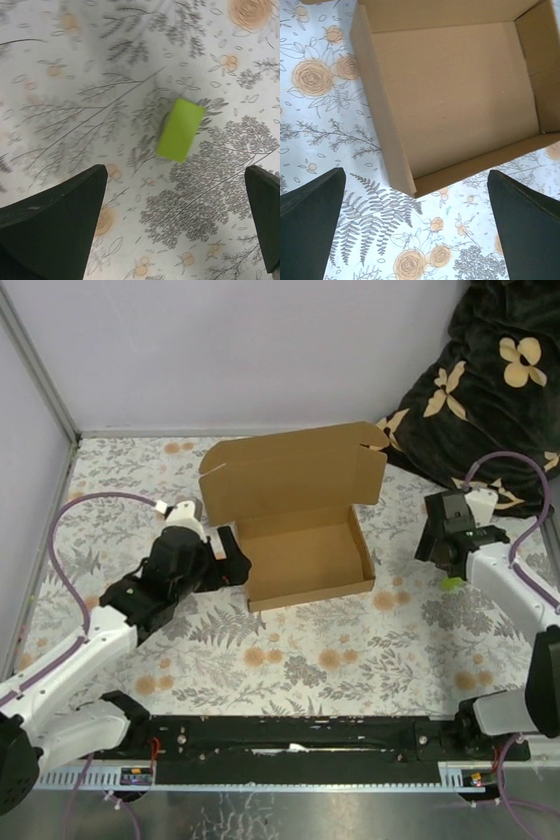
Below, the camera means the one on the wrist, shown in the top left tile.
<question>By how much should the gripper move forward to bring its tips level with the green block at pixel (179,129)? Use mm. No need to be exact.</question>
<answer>60 millimetres</answer>
